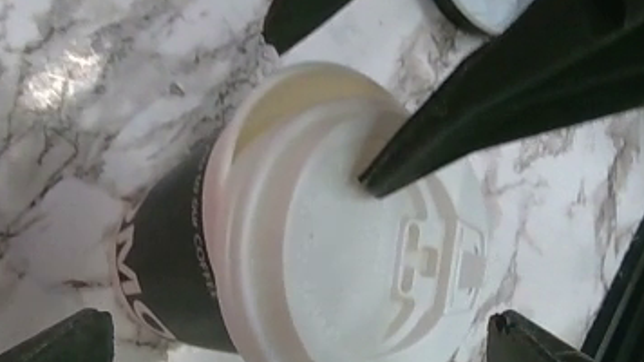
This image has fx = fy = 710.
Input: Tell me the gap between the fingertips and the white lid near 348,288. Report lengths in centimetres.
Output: 3.4
